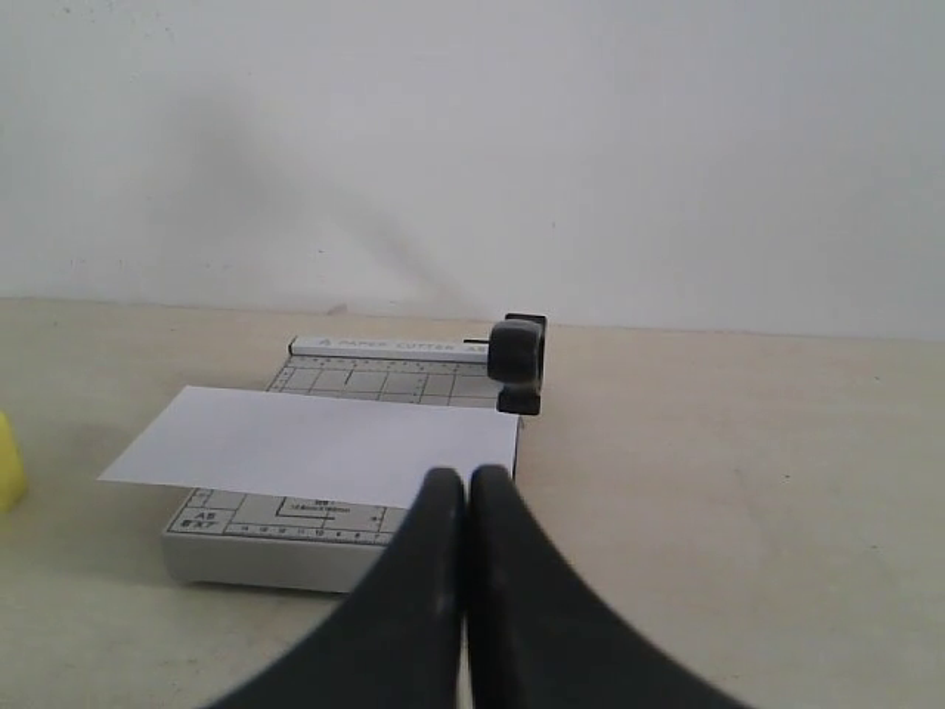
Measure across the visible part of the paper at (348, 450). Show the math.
Real size ≈ 24.1 cm
Opposite edges: (141, 435), (512, 463)
Size in pixels = √((512 - 141)² + (463 - 435)²) = 372 px
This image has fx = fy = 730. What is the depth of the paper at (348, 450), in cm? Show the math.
Depth = focal length × real size / size in pixels = 730 × 24.1 / 372 = 47.3 cm
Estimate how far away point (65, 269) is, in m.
0.742
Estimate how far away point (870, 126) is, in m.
0.584
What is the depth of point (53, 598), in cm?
40.0
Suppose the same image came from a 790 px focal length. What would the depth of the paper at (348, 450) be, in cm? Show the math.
Depth = focal length × real size / size in pixels = 790 × 24.1 / 372 = 51.2 cm
